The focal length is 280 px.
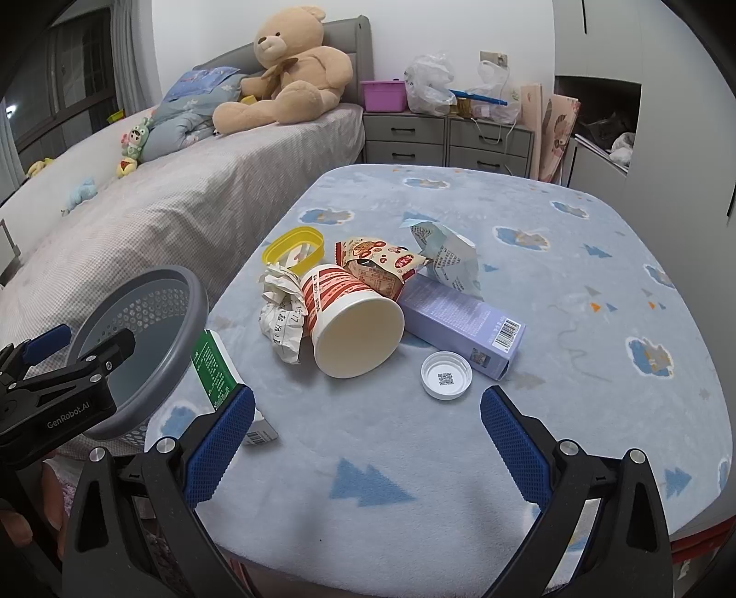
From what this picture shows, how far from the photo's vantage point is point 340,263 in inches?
11.25

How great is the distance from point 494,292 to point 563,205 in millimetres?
359

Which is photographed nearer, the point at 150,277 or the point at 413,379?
the point at 413,379

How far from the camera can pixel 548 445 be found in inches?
2.62

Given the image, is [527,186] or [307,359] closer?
[307,359]

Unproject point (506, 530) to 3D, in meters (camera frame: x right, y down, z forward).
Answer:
(0.092, 0.147, 0.127)

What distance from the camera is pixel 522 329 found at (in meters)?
0.21

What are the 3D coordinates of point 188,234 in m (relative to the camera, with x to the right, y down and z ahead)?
(-0.384, -0.158, 0.501)

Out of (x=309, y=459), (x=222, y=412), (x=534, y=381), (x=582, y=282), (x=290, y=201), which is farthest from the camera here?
(x=290, y=201)

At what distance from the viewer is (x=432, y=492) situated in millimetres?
156

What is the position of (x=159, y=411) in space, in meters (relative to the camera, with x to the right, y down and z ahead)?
(-0.197, 0.097, 0.199)

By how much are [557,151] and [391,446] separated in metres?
1.67

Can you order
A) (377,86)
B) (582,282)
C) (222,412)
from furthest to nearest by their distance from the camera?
(377,86), (582,282), (222,412)

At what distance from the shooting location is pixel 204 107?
107.6 cm

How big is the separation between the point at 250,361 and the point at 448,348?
0.18 metres

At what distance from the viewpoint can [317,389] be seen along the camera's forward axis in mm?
219

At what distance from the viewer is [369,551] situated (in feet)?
0.42

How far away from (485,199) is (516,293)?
0.25 metres

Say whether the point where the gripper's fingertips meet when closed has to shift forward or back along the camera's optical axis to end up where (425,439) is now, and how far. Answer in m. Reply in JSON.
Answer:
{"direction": "forward", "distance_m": 0.055}

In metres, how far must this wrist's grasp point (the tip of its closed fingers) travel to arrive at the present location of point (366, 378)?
0.10

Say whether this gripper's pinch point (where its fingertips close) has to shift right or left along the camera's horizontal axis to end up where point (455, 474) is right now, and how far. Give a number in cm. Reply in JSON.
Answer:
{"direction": "right", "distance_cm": 5.8}

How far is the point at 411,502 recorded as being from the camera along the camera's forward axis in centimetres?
15.3

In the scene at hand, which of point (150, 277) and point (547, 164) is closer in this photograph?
point (150, 277)

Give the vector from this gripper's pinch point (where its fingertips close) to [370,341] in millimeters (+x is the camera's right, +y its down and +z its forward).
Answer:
(0, -12, 83)

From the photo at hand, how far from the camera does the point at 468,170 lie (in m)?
0.55

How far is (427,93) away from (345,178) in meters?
1.00

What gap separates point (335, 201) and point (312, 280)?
0.918ft
